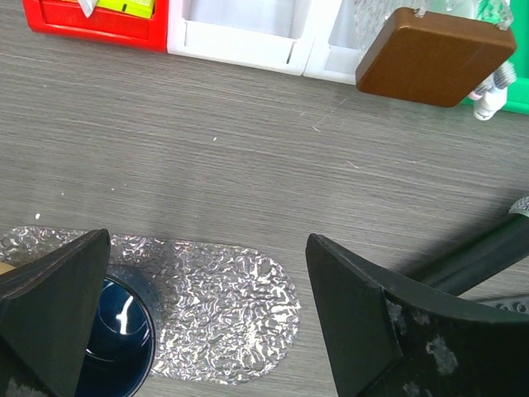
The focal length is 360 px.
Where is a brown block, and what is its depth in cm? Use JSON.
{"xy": [435, 54], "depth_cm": 22.7}
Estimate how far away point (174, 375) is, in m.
0.306
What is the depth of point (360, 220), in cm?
32.9
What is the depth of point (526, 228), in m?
0.295
